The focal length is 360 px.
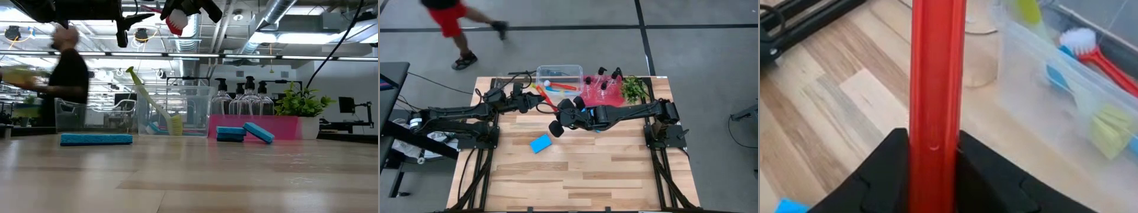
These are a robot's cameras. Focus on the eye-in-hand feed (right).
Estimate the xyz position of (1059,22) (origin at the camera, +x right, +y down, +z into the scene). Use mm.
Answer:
(136, -106, 462)

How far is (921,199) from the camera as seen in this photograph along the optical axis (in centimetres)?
9.1

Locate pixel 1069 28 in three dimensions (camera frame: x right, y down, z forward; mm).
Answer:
(148, -98, 464)

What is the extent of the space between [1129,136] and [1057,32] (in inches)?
7.57

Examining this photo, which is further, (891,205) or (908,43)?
(908,43)

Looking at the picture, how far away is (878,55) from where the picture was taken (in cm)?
47.2

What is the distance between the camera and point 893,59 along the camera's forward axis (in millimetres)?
468

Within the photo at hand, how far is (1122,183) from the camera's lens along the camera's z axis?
0.378 m

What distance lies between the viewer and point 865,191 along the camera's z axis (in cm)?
6.6

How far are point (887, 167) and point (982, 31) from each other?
0.435 m

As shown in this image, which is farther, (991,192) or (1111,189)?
(1111,189)

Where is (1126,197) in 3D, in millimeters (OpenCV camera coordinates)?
(167, 86, 374)

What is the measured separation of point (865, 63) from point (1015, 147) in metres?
0.219

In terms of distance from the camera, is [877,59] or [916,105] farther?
[877,59]

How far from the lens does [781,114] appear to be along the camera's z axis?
42.0 cm

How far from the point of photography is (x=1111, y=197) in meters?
0.376

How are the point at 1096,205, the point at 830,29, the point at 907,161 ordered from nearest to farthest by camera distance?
1. the point at 907,161
2. the point at 1096,205
3. the point at 830,29

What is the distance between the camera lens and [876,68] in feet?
1.511

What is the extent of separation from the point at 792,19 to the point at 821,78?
0.133 m

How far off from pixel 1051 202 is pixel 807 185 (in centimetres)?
35.8

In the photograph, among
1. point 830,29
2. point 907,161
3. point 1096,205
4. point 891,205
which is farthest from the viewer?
point 830,29

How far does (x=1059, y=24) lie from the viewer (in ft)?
1.520

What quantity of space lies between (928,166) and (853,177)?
0.023 metres
